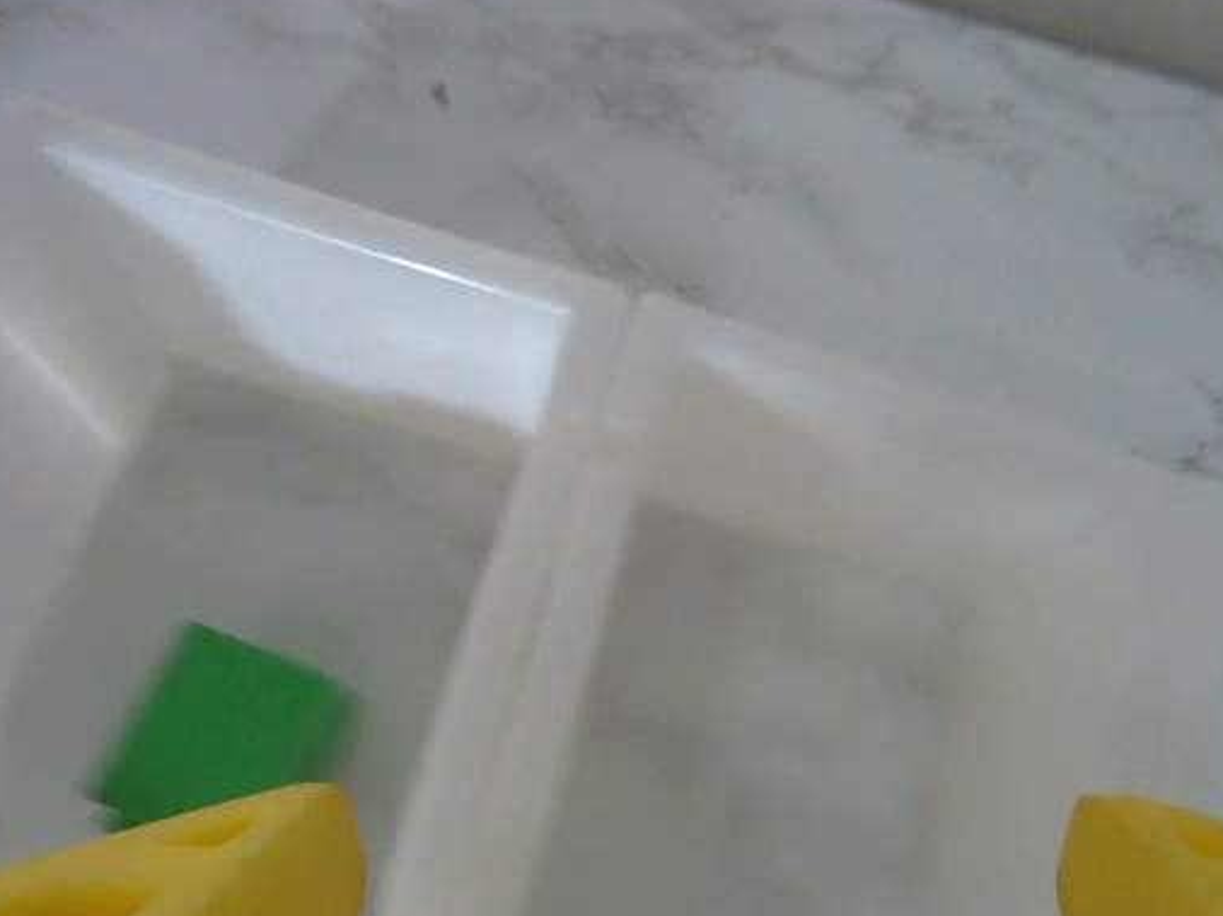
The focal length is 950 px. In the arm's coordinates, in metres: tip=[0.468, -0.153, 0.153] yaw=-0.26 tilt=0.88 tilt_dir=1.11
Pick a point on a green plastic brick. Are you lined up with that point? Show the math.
Green plastic brick: at (235, 719)
Going straight down, the gripper lands at: (575, 857)
Error right in the image: about -0.074 m
Error up in the image: about 0.025 m
Image right, in the arm's axes = (cos(yaw), sin(yaw)) = (cos(-0.26), sin(-0.26)) = (0.966, -0.257)
Image up, in the arm's axes = (-sin(yaw), cos(yaw)) = (0.257, 0.966)
Move = error right * image right + error up * image up = -0.074 * (0.966, -0.257) + 0.025 * (0.257, 0.966) = (-0.065, 0.043) m
Goal = tip + move = (0.468, -0.153) + (-0.065, 0.043) = (0.403, -0.110) m
Length of the move = sqrt((-0.065)^2 + 0.043^2) = 0.078 m
Lined up (within 0.02 m)? 0.078 >= 0.02, so no
